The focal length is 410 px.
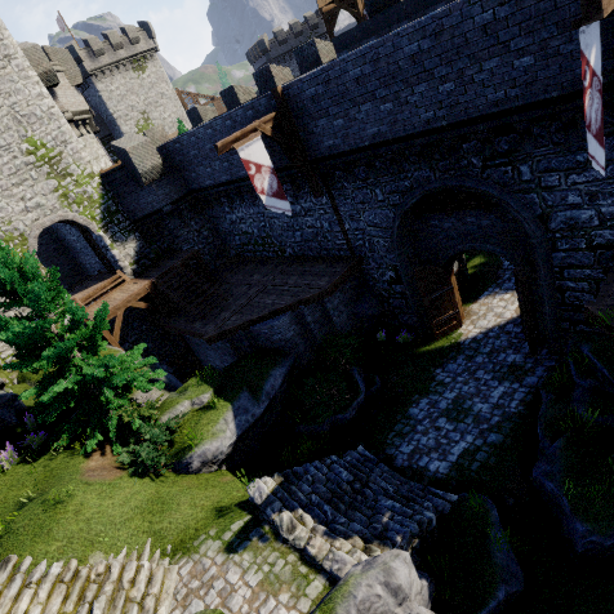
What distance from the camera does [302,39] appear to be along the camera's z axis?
61238 millimetres

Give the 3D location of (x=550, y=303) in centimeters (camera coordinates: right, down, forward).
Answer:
(763, -8, 1319)

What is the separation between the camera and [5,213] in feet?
58.3

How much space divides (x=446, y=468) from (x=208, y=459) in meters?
7.09

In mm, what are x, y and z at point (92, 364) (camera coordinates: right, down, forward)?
(-6790, 1827, 12806)

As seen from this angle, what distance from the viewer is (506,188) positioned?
1217cm

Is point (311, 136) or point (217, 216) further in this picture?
point (217, 216)

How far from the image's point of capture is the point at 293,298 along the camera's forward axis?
54.9 feet

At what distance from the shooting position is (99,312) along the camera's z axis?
13082 millimetres

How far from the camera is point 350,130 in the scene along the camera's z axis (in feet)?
45.0

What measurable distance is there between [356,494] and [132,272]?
641 inches

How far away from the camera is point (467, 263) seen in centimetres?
2149

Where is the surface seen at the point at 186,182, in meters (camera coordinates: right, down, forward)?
(-6.39, -6.54, 21.86)

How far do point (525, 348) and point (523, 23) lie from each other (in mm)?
10145

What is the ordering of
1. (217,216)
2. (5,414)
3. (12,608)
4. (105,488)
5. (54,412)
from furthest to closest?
(217,216) → (5,414) → (54,412) → (105,488) → (12,608)

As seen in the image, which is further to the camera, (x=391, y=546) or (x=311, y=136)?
(x=311, y=136)

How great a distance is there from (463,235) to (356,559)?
1123 centimetres

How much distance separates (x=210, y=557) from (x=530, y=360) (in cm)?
1195

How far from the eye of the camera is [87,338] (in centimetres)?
1324

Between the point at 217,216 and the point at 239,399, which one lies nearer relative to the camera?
the point at 239,399

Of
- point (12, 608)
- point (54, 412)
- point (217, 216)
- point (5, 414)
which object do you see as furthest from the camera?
point (217, 216)

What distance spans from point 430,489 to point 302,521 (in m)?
3.68

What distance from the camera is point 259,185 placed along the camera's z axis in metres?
13.9
